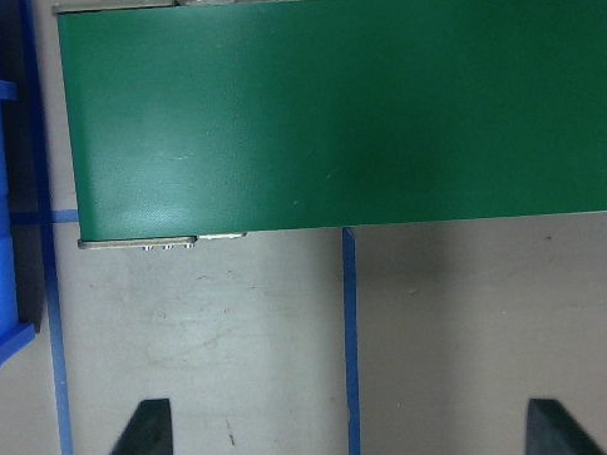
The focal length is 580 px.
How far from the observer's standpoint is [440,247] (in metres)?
0.467

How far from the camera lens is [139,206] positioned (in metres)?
0.389

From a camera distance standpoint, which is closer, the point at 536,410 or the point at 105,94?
the point at 536,410

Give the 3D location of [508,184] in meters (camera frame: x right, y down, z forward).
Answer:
(0.138, -0.029, 0.387)

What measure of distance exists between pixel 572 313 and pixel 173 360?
329 millimetres

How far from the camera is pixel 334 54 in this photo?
372 mm

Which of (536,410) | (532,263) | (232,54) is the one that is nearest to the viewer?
(536,410)

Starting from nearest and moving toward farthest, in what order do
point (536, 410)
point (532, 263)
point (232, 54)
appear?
point (536, 410) → point (232, 54) → point (532, 263)

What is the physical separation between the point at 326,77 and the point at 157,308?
0.235 meters

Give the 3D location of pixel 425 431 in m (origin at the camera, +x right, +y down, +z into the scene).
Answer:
(0.102, 0.171, 0.493)

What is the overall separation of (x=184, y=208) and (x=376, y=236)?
6.27 inches

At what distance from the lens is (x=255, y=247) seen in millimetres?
467

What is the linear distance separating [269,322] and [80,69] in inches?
9.38

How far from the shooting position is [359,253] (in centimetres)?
46.8

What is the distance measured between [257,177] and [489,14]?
0.607 feet

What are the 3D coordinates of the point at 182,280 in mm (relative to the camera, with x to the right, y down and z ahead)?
(-98, 42, 472)

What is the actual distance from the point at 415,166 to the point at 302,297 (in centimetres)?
15.3

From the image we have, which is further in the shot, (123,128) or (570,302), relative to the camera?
(570,302)

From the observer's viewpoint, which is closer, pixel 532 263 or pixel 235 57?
pixel 235 57

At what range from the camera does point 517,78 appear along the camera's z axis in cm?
37.6

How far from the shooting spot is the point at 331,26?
0.369m

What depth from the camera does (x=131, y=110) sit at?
1.243ft

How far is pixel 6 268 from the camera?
454 mm
